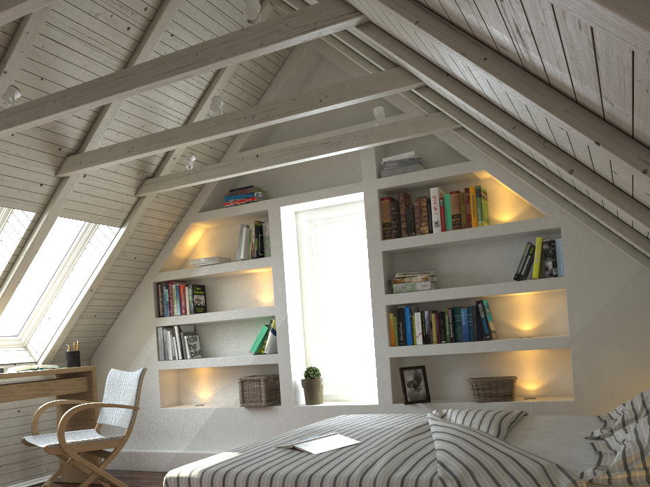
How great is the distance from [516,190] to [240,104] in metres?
1.87

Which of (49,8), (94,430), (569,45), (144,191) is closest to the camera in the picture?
(569,45)

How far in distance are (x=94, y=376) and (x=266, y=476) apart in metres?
2.64

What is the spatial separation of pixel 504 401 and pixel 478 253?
0.90m

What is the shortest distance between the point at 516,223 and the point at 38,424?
11.5 ft

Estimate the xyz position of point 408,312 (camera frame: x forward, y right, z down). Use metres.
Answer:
(3.71, 0.51, 0.42)

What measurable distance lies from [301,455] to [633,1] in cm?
185

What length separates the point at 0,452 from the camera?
4.00 metres

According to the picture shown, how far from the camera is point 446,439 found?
2.03m

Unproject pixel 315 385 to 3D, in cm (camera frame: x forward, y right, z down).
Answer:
(393, -6, 92)

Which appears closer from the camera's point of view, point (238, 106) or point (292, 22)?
point (292, 22)

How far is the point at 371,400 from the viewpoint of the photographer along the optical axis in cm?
392

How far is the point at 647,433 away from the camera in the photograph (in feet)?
5.27

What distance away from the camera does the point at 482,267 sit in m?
3.71

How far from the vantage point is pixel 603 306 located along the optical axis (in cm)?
320

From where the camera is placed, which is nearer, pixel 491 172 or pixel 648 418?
pixel 648 418

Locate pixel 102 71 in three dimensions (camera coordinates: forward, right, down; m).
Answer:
(3.32, -1.14, -0.87)

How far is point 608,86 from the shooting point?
0.98m

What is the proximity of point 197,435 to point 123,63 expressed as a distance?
2.46 metres

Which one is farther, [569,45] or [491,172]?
[491,172]

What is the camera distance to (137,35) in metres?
3.34

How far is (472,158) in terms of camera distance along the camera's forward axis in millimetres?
3611

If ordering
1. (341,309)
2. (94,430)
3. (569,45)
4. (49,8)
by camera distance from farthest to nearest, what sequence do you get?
(341,309) → (94,430) → (49,8) → (569,45)
